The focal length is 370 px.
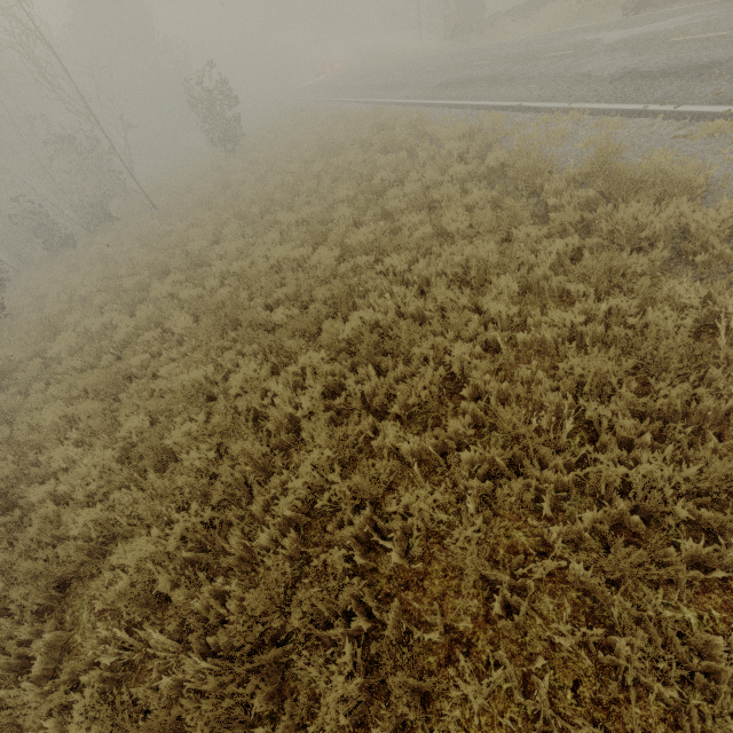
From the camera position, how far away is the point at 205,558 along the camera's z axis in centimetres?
420

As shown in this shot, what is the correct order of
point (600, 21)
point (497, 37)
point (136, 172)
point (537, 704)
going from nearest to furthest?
point (537, 704)
point (600, 21)
point (497, 37)
point (136, 172)

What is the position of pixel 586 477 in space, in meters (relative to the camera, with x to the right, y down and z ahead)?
(2.10, 1.05, 3.50)

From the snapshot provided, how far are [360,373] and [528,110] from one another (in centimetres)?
1052

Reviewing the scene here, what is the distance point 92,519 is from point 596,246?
818 cm

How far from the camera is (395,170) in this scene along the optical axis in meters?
10.8

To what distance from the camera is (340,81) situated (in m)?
34.3

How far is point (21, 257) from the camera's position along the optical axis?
21422 mm

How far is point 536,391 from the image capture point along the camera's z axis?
3943mm

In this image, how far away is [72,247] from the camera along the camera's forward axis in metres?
21.5

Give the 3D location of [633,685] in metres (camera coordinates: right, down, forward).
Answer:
(1.81, 2.16, 2.48)

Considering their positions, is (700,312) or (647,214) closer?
(700,312)

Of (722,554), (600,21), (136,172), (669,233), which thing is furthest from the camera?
(136,172)

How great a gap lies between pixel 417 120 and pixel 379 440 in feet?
38.4

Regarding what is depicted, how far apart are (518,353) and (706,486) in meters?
2.32

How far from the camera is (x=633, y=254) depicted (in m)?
4.97

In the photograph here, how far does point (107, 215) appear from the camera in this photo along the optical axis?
21531 mm

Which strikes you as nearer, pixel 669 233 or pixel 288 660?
pixel 288 660

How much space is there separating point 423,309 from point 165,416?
4.87m

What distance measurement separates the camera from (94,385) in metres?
7.48

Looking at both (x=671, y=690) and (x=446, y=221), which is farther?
(x=446, y=221)
